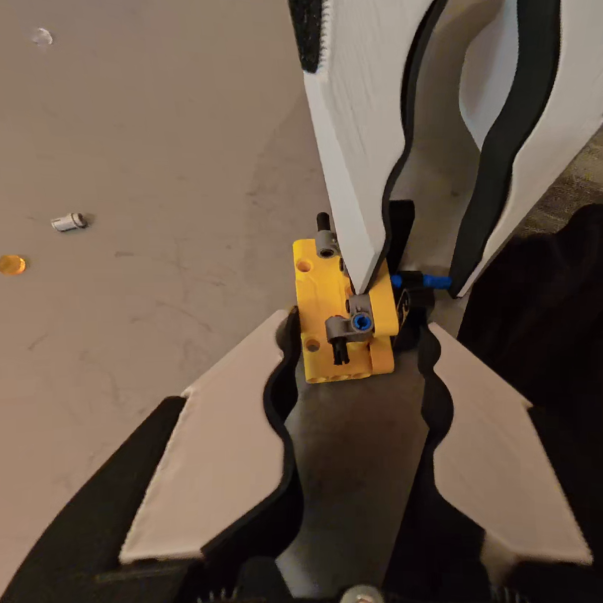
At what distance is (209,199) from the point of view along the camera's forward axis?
18.3cm

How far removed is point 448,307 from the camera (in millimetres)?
154

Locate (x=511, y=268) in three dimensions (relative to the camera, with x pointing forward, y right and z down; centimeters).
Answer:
(26.8, 15.2, -2.2)

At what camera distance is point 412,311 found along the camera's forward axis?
13.0cm

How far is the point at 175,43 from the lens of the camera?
0.734ft

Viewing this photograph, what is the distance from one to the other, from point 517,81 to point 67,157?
17.6 cm

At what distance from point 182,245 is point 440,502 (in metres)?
0.142

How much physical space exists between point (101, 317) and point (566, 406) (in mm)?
189

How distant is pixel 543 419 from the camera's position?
7.7 cm

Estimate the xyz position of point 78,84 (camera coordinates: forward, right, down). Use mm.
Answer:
(214, -93, -92)

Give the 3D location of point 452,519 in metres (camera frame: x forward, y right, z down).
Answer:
(0.061, 0.026, 0.038)

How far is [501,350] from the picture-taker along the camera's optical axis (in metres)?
0.165

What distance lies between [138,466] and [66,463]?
0.079 metres

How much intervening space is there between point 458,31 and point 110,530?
26.3 cm

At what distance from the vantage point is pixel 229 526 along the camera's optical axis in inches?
2.52

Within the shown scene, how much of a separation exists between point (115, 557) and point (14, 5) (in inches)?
10.49

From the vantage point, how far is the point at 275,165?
190 millimetres

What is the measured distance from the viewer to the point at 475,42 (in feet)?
0.442
